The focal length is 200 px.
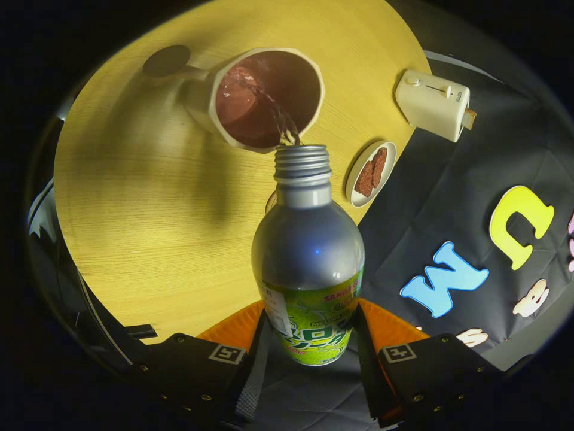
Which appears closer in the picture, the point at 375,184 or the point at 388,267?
the point at 375,184

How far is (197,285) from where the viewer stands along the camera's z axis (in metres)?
0.33

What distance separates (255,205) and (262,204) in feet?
0.05

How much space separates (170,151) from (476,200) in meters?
0.84

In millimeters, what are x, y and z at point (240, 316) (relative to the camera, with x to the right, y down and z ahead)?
(-33, 76, 112)

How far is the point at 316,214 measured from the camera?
0.291 ft

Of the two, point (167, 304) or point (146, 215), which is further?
point (167, 304)

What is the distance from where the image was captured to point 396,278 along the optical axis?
66.4 cm

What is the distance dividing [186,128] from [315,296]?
0.756 feet

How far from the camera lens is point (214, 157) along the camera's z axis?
0.23 m

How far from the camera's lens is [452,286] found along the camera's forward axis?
0.51 metres

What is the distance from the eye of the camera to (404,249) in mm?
644

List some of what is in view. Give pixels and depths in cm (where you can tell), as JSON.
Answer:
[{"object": "dark round coaster", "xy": [165, 60]}, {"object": "small white plate", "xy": [371, 173], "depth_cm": 46.1}, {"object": "pale mug", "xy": [263, 96]}, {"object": "cream toaster", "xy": [431, 103], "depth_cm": 25.9}, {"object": "silver metal bottle", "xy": [307, 245], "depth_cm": 8.3}, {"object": "wooden table", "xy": [155, 228], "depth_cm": 22.6}]

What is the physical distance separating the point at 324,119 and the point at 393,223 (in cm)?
56.1

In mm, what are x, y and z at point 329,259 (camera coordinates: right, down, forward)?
(18, 22, 83)

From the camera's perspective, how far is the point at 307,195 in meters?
0.09

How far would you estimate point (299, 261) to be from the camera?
0.08 meters

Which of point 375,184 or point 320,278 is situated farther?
point 375,184
